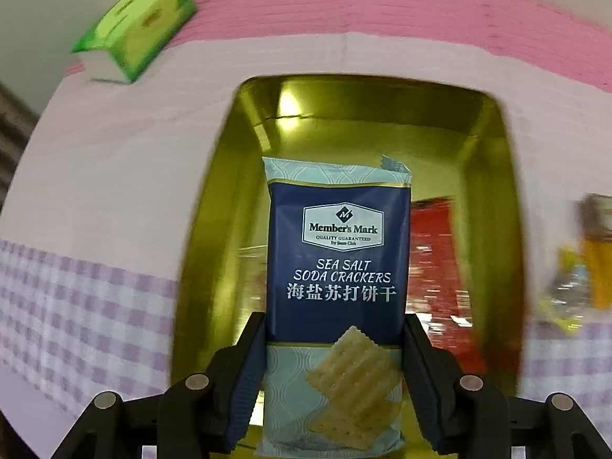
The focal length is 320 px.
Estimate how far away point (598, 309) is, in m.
0.173
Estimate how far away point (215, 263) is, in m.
0.191
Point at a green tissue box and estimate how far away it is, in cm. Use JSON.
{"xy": [117, 48], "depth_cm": 23.4}
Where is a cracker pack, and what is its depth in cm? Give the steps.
Pixel: (338, 237)
Opposite edges: (266, 306), (404, 309)
Size in the image = √((404 − 266)² + (309 − 306)²) = 138 px
True size ≈ 4.6 cm
Depth = focal length × true size ÷ size in the image = 320 × 4.6 ÷ 138 = 10.7 cm
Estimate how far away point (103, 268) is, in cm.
20.6
